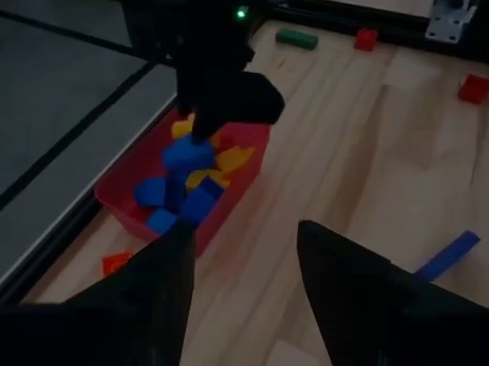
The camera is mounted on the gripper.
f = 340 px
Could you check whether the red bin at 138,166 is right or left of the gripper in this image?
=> Left
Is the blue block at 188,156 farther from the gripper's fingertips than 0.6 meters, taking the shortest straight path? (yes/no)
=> No
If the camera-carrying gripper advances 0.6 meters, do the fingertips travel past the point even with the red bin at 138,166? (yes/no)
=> Yes
